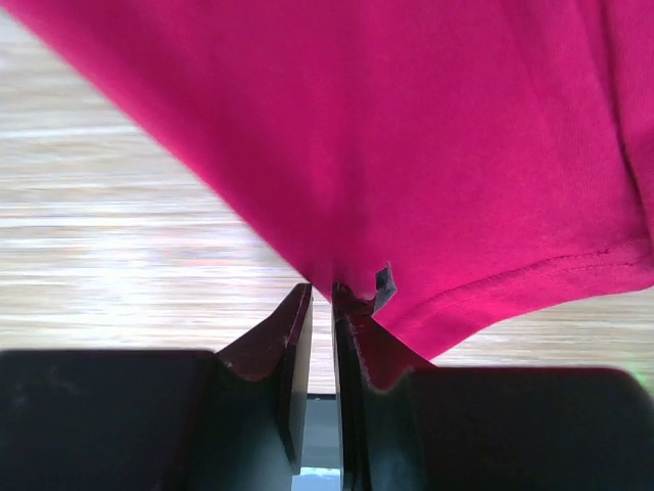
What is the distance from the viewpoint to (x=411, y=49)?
3.86 inches

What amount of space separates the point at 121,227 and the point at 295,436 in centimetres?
10.0

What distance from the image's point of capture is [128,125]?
0.117 metres

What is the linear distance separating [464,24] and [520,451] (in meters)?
0.094

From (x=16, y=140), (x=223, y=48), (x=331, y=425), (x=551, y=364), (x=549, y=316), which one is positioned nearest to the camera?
(x=223, y=48)

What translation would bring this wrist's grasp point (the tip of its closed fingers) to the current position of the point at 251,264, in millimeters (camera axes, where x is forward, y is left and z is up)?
(7, 27, 10)

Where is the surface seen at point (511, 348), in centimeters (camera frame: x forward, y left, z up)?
(18.5, -8.5, -4.8)

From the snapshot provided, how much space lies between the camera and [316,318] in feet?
0.581

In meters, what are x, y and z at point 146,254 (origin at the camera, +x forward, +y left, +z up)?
(0.156, 0.071, -0.004)

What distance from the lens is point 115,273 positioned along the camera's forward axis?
0.166 meters

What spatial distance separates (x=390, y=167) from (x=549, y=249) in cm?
6.4

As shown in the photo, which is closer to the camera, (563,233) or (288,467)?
(288,467)

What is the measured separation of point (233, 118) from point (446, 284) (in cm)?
9.6

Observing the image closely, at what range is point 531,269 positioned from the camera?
0.468 ft

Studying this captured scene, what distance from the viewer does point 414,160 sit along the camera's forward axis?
0.119 m

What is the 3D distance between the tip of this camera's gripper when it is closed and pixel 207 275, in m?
0.048

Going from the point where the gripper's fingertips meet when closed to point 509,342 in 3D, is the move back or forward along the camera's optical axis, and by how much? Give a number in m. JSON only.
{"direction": "forward", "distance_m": 0.032}

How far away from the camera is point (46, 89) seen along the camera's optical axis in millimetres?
111

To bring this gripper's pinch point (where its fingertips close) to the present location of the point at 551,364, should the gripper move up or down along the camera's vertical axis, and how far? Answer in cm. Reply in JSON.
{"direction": "down", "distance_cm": 4.0}

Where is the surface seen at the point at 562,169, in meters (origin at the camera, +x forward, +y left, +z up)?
(0.117, -0.069, 0.022)

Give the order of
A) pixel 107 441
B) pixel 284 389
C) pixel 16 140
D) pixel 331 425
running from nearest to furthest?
pixel 107 441 → pixel 284 389 → pixel 16 140 → pixel 331 425

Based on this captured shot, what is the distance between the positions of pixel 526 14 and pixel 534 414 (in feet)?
0.309

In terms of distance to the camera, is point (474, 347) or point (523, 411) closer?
point (523, 411)

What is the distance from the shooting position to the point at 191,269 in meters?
0.160

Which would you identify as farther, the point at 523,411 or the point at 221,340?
the point at 221,340

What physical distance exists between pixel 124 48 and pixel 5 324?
172 millimetres

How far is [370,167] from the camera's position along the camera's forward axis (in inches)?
4.78
